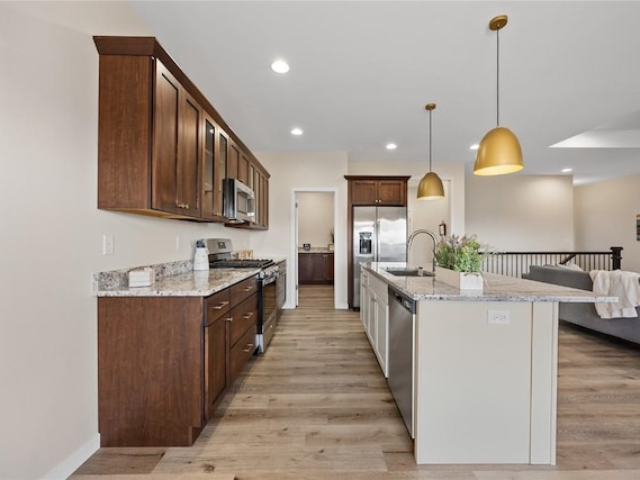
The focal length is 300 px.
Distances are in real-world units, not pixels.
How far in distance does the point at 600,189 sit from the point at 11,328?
37.3ft

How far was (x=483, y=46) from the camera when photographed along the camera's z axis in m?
2.30

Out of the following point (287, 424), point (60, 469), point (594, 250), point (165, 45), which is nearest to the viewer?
point (60, 469)

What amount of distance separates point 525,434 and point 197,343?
1.90 meters

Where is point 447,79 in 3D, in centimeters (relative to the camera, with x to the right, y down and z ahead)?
(118, -149, 278)

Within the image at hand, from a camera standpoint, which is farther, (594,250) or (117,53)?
(594,250)

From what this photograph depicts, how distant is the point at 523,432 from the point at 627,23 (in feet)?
9.07

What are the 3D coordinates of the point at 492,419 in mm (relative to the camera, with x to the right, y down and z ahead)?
(936, 976, 1625)

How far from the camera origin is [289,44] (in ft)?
7.58

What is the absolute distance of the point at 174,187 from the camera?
2050 mm

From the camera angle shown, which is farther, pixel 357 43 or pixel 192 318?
pixel 357 43

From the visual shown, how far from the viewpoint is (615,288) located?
3144mm

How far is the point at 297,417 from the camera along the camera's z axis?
2089mm

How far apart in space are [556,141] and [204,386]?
5.64 metres

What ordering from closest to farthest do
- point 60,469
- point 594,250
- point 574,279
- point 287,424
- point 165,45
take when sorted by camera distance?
point 60,469
point 287,424
point 165,45
point 574,279
point 594,250

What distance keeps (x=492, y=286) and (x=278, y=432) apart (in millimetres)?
1683

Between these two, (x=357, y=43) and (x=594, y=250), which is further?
(x=594, y=250)

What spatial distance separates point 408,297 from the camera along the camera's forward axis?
1774 millimetres

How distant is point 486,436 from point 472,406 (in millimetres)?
185

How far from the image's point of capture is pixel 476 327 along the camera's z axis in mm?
1632

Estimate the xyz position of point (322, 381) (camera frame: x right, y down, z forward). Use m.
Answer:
(0.02, 1.22, 2.61)

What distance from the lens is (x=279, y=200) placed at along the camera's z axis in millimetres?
5340

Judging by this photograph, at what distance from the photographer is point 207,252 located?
3.13 metres
